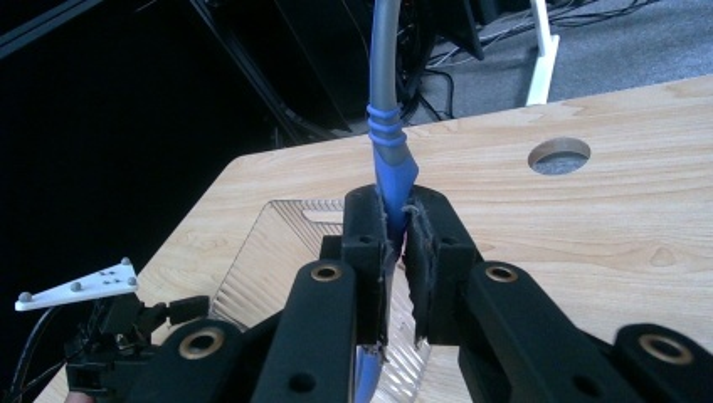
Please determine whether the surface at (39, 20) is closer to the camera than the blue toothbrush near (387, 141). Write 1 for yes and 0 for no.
0
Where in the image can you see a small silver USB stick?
Small silver USB stick not found.
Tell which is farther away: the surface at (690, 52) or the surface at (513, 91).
The surface at (513, 91).
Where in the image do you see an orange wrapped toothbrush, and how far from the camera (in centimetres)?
No orange wrapped toothbrush in this image.
